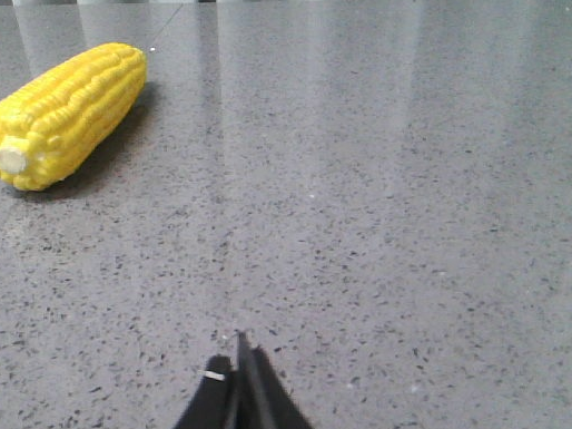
the corn alignment move from the gripper's centerline	Left: 9 centimetres and up: 3 centimetres.
the corn camera range	26 centimetres.
